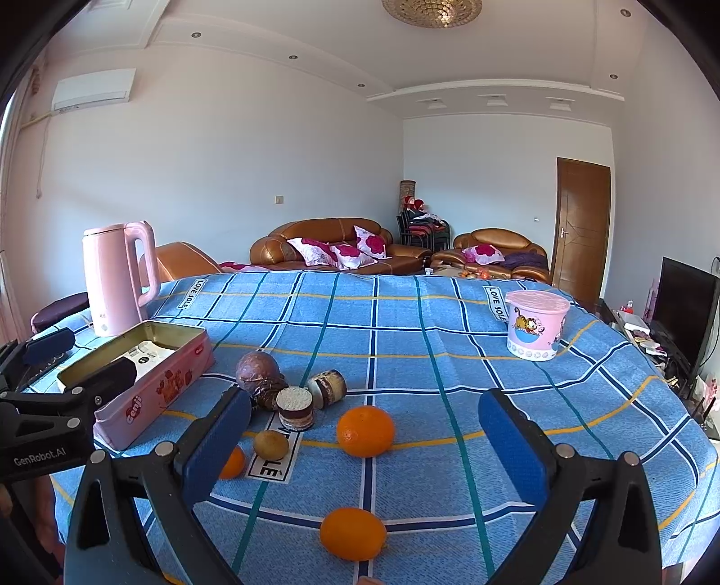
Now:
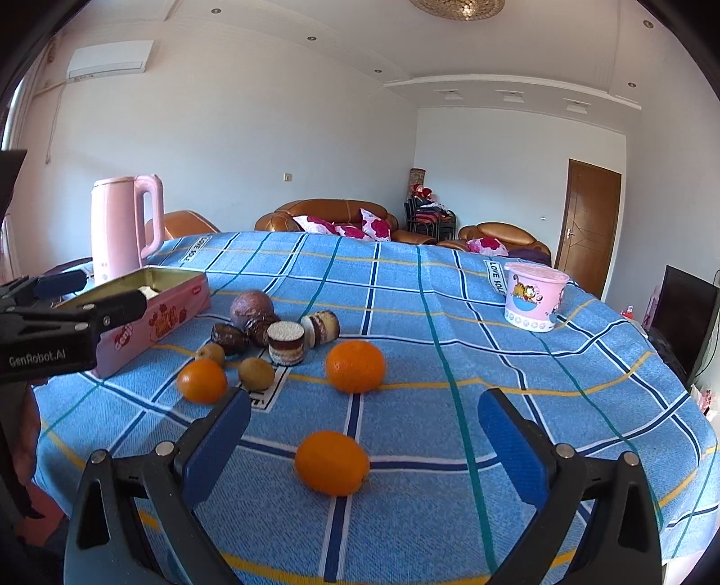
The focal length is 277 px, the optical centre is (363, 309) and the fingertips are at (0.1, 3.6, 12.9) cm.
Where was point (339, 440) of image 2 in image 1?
[357, 515]
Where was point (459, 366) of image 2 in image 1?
[465, 417]
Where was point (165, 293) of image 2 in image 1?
[169, 357]
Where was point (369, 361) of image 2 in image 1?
[378, 429]
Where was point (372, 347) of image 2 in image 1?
[379, 411]
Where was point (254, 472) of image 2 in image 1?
[283, 543]
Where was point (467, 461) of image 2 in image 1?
[474, 516]
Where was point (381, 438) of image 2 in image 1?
[395, 503]
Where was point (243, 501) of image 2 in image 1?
[276, 570]
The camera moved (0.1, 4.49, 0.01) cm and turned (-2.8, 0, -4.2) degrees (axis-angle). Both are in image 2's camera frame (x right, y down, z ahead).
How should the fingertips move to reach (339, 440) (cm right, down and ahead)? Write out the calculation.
Same point in image 1: (357, 515)
Lens distortion: too large to triangulate
Depth by eye ≈ 13.1 cm
Right of the camera ≈ -1.3 cm
Down from the camera ≈ 6.7 cm
Offset = (right, down, depth) - fingertips = (-1.3, 6.7, 13.1) - (0.1, 3.6, 12.9) = (-1.4, 3.1, 0.2) cm
Between the fingers? no
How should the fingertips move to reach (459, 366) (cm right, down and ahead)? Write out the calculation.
Same point in image 1: (465, 417)
Lens distortion: too large to triangulate
Depth by eye ≈ 23.9 cm
Right of the camera ≈ 8.8 cm
Down from the camera ≈ 5.2 cm
Offset = (right, down, depth) - fingertips = (8.8, 5.2, 23.9) - (0.1, 3.6, 12.9) = (8.7, 1.6, 11.0) cm
Between the fingers? no
